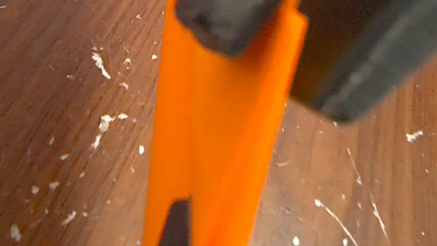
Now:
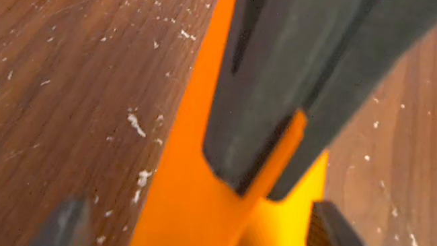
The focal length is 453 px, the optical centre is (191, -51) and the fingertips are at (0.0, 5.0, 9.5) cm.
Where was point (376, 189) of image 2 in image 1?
[342, 155]
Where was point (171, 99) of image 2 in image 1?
[140, 42]
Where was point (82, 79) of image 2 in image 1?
[42, 10]
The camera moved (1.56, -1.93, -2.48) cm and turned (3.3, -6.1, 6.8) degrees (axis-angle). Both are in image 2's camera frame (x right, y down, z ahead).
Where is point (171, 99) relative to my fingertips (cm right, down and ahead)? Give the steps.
In image 1: (140, 42)
Lens distortion: small
Corrected for the turn = (140, 42) rotated by (-3.3, 6.1, -6.8) degrees = (201, 72)
Disparity in x = 201 − 171 = 30 px
Pixels from centre = 201 − 191 = 10 px
Depth = (focal length × move right − pixels from centre × move ahead) / disparity = (453 × 1.56 − 10 × (-2.48)) / 30 = (706.68 − (-24.8)) / 30 = 731.48 / 30 = 24.4 cm
Right of the camera ≈ -1.1 cm
Down from the camera ≈ 7.5 cm
Offset = (right, down, depth) − fingertips = (-1.1, 7.5, 24.4) − (0.0, 5.0, 9.5) = (-1.1, 2.5, 14.9) cm
Is that point where the fingertips would close? no
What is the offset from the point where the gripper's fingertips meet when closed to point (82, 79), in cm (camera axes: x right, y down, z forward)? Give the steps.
In image 1: (42, 10)
Lens distortion: small, but non-square pixels can throw off triangulation
Depth by eye ≈ 24.2 cm
Right of the camera ≈ -5.8 cm
Down from the camera ≈ 6.4 cm
Offset = (right, down, depth) − fingertips = (-5.8, 6.4, 24.2) − (0.0, 5.0, 9.5) = (-5.8, 1.4, 14.7) cm
Is that point where the fingertips would close? no
